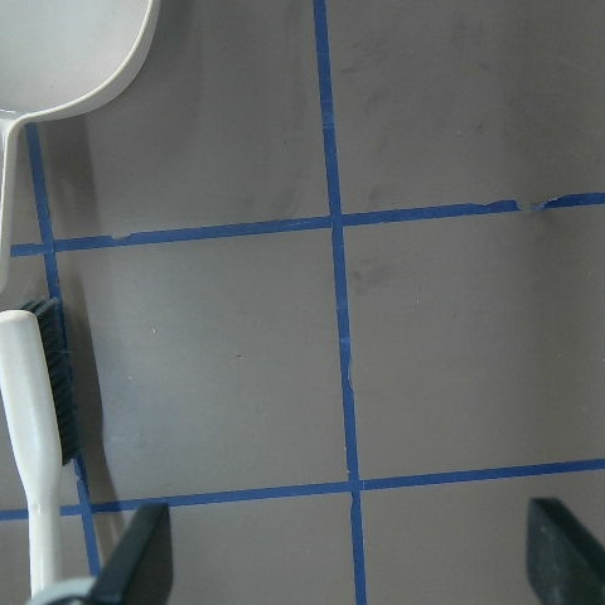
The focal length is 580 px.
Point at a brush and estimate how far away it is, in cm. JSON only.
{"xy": [32, 366], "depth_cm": 44.7}
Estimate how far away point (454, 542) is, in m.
0.540
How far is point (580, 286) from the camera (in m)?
0.504
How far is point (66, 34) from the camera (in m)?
0.466
